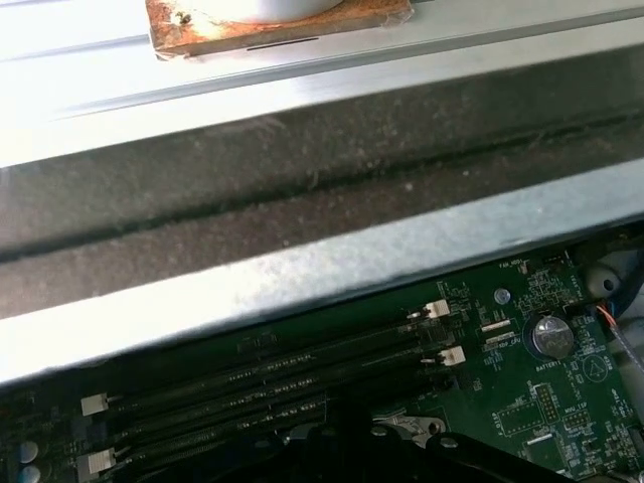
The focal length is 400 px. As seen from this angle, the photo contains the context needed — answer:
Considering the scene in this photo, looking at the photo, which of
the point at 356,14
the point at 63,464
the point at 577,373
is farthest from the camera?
the point at 356,14

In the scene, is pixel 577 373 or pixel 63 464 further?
pixel 577 373

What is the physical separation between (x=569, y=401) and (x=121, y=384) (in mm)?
201

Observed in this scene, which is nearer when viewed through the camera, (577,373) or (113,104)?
(577,373)

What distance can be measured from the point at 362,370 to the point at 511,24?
0.787ft

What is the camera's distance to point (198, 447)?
0.164 meters

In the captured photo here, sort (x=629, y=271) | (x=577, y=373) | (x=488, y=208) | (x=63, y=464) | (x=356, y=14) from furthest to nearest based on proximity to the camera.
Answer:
(x=356, y=14) > (x=629, y=271) > (x=577, y=373) > (x=63, y=464) > (x=488, y=208)

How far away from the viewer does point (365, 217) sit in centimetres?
3.8

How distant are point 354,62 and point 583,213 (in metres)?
0.228

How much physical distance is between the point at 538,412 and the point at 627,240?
0.091 meters

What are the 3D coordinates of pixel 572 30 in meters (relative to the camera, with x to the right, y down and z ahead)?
(0.164, -0.142, 0.259)

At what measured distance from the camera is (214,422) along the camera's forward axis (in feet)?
0.546

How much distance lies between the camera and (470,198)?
39mm

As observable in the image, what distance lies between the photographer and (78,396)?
0.166 metres

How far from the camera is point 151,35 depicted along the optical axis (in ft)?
0.741

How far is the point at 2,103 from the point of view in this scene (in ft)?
0.712

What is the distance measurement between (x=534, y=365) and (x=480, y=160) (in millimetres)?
180

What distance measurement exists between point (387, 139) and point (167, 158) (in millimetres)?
21

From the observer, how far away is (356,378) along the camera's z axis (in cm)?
17.5

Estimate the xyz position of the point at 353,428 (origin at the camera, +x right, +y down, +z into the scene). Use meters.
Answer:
(0.009, 0.051, 0.111)

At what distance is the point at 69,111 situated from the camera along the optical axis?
219mm

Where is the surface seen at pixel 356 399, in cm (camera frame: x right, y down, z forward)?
(1.5, 6.7, 17.3)

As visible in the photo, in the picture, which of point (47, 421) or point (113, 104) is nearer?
point (47, 421)
